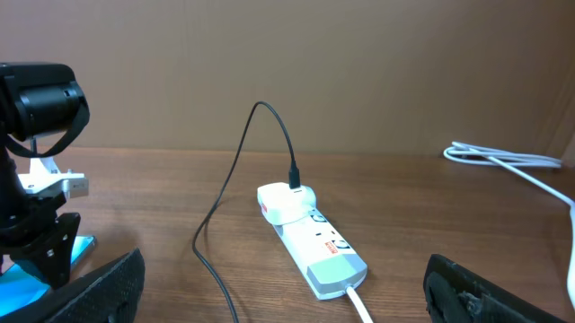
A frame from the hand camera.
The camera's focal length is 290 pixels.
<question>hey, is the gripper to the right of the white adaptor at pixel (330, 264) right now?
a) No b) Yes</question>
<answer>a) No</answer>
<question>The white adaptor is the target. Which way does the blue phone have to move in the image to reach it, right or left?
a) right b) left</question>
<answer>a) right</answer>
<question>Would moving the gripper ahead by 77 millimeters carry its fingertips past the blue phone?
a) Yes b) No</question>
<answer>b) No</answer>
